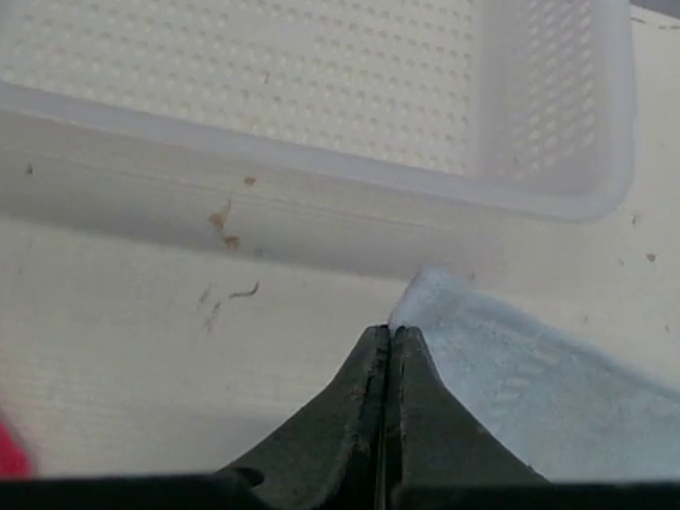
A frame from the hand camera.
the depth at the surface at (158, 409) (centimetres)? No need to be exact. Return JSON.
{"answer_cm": 33}

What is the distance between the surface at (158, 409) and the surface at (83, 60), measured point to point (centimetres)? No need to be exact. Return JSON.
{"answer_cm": 19}

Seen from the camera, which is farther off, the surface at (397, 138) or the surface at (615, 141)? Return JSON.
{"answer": "surface at (397, 138)"}

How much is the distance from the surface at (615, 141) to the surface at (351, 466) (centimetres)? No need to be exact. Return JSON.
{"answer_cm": 27}

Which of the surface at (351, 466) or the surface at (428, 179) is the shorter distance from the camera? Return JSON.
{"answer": "surface at (351, 466)"}

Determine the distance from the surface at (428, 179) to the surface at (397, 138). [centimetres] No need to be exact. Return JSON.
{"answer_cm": 12}

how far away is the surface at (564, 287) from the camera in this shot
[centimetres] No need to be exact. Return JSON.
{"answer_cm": 39}

